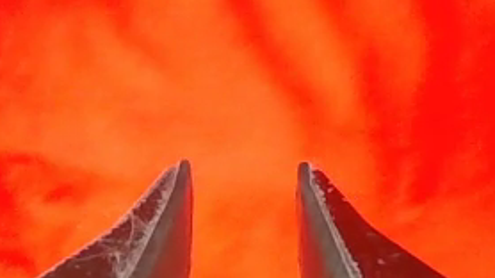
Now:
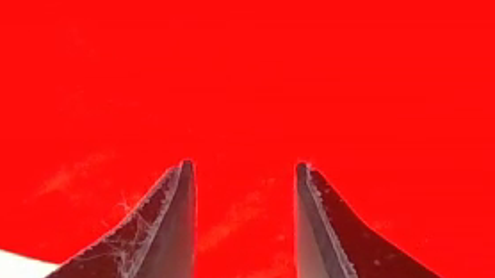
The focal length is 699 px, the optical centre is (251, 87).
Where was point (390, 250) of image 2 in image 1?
on the gripper
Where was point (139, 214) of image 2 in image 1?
on the gripper
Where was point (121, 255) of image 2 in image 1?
on the gripper
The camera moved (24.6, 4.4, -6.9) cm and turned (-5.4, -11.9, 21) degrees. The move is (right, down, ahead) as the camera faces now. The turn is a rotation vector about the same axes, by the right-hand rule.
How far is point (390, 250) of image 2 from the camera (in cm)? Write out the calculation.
In image 1: it moves with the camera, so can't triangulate
Depth ~ 9.9 cm
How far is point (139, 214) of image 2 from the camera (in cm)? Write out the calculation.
In image 1: it moves with the camera, so can't triangulate
Depth ~ 11.5 cm
